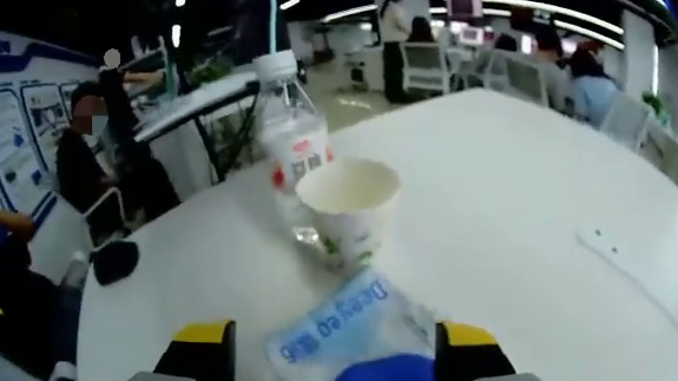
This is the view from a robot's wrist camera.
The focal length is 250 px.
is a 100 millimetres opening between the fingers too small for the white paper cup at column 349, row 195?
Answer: No
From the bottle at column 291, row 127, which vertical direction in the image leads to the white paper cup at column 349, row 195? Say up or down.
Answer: Down
